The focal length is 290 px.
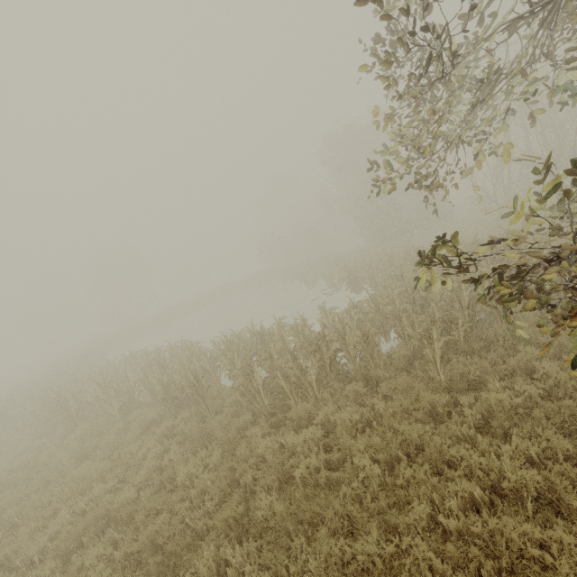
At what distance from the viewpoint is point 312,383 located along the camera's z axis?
7609mm

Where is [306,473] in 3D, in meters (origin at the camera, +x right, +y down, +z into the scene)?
(0.36, 3.56, 5.55)

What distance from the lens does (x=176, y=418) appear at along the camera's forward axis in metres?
9.53

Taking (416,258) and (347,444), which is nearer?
(347,444)

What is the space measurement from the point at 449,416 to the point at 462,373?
1312 millimetres

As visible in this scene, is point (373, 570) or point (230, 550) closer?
point (373, 570)

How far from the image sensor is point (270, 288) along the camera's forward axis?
34844 millimetres

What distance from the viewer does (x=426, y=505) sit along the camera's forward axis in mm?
4246

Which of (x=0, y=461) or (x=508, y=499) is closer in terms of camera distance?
(x=508, y=499)

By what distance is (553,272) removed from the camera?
3420 millimetres

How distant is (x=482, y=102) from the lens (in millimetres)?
5133

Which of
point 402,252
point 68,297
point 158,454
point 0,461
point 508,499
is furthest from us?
point 68,297

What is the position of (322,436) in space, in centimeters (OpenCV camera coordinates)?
(77, 340, 661)

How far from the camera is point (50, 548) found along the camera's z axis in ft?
20.4

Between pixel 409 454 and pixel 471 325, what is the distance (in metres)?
3.97

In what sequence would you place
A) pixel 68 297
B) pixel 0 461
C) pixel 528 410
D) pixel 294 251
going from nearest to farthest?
1. pixel 528 410
2. pixel 0 461
3. pixel 294 251
4. pixel 68 297

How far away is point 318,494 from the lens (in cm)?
539

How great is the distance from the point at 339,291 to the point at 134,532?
1642cm

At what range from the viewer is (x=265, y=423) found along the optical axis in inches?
323

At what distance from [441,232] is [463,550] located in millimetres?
24766

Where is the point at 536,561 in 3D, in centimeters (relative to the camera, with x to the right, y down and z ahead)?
(290, 318, 337)
